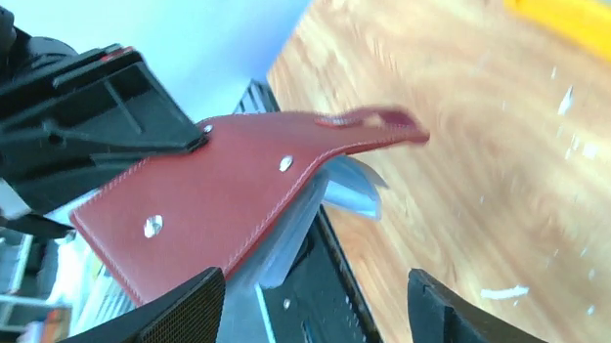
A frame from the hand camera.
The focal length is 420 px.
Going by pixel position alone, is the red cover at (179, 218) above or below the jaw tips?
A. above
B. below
A
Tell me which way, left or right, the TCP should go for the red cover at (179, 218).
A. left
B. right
A
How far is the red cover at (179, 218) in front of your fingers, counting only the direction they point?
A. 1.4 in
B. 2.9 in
A
